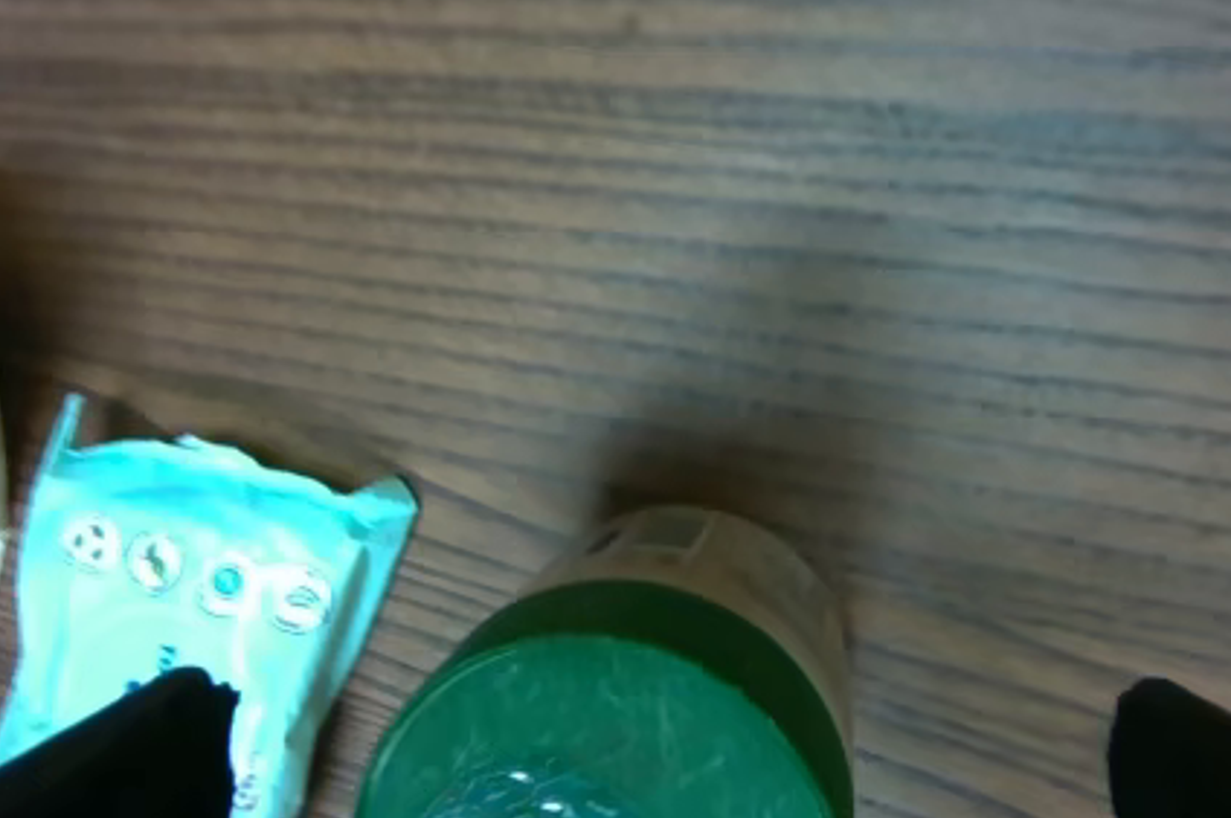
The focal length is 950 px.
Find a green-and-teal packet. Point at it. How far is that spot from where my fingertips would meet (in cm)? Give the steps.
Where the fingertips would meet: at (692, 724), depth ≈ 9.5 cm
Green-and-teal packet: at (201, 561), depth ≈ 19.2 cm
Forward = object depth − fingertip depth = 19.2 − 9.5 = 9.7 cm
Right of the fingertips ≈ -10.1 cm
Down from the fingertips ≈ 0.3 cm
Distance = √(forward² + right² + down²) = √(9.7² + (-10.1)² + 0.3²) = 14.0 cm
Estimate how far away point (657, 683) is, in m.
0.114
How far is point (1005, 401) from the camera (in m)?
0.188
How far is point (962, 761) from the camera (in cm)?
19.4
